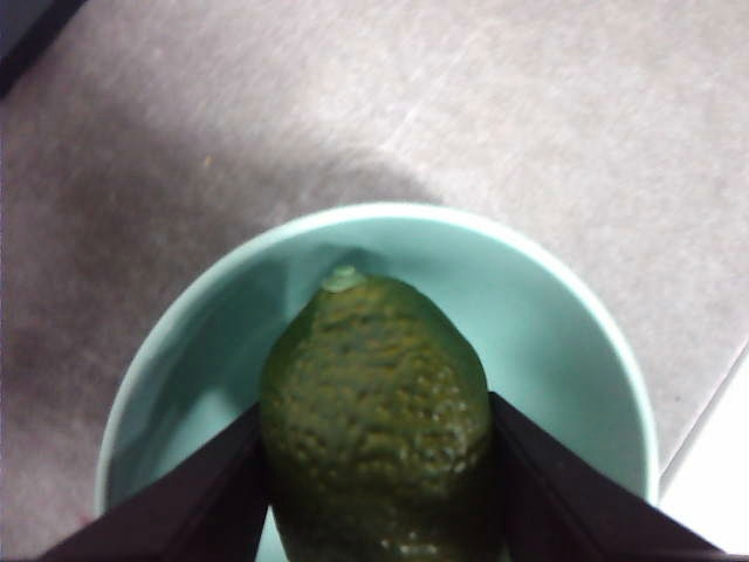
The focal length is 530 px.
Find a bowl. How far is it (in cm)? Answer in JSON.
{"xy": [555, 354], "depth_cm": 13.9}
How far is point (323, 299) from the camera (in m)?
0.102
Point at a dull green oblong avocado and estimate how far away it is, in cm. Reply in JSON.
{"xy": [376, 424], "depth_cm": 8.4}
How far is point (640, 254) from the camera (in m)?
0.186
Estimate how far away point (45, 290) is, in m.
0.155
